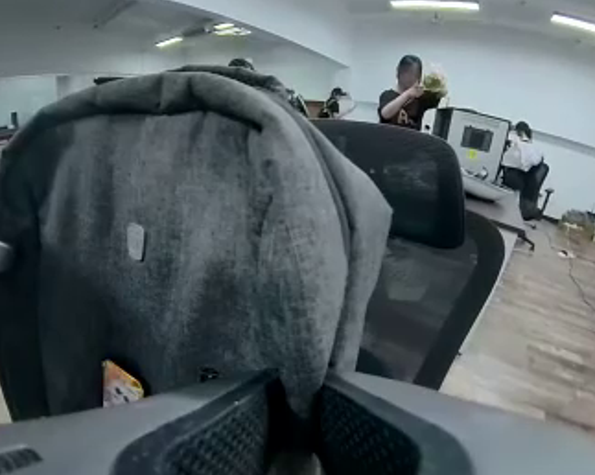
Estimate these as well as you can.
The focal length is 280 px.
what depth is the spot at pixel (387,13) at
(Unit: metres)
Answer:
4.324m
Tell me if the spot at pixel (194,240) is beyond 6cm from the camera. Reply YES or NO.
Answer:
YES
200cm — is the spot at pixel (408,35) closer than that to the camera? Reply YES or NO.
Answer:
NO
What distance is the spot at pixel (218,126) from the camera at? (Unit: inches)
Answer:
5.2in
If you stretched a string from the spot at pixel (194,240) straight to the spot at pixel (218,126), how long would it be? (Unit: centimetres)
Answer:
6.0cm
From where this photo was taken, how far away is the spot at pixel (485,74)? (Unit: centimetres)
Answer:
385.0cm
